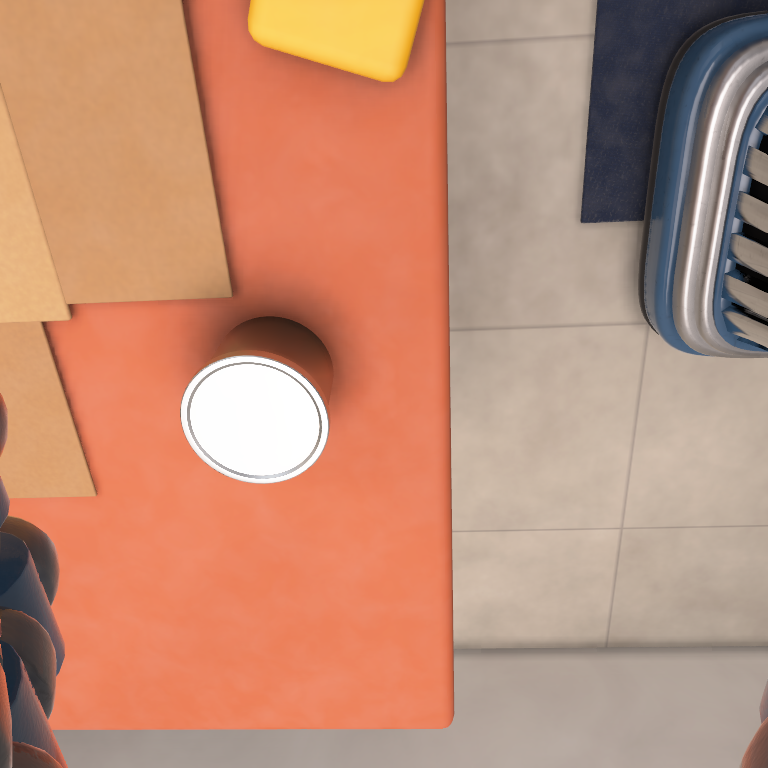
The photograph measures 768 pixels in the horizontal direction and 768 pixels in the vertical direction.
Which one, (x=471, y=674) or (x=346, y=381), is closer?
(x=346, y=381)

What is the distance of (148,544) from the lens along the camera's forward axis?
647 mm

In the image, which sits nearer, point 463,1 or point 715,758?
point 463,1

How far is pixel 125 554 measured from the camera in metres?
0.65

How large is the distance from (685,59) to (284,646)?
3.287 feet

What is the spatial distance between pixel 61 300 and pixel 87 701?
473 mm

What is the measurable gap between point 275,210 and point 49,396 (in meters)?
0.25

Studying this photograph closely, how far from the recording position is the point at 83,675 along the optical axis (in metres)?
0.73

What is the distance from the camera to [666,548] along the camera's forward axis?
62.59 inches

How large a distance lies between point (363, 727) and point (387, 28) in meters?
0.68

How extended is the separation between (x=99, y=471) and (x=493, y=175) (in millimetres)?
871

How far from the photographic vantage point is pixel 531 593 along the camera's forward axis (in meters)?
1.67

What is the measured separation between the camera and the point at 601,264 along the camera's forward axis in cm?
128.5

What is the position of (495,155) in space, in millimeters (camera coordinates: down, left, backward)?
(-395, -193, -1202)

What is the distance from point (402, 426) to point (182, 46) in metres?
0.32

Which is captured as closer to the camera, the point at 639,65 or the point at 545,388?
the point at 639,65

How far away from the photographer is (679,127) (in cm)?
105.2

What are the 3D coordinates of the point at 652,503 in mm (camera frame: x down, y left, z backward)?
(263, -591, -1533)

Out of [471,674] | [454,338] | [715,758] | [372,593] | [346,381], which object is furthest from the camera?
[471,674]

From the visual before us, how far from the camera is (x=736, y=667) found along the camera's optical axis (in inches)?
65.76

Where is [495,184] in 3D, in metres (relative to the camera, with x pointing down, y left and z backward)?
(-0.351, -0.196, -1.225)

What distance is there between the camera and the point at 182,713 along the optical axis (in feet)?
2.49

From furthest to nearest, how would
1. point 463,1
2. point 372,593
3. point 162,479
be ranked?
point 463,1
point 372,593
point 162,479
